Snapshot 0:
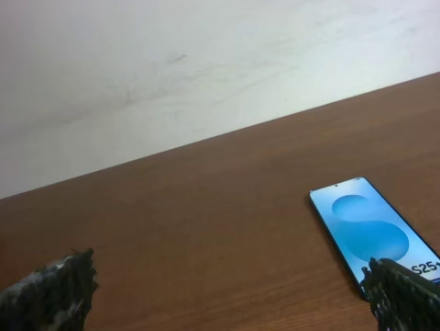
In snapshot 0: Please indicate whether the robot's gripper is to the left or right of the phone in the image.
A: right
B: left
B: left
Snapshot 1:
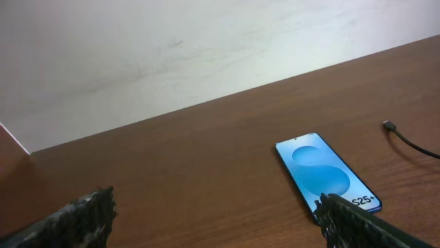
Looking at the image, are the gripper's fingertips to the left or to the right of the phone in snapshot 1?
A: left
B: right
A: left
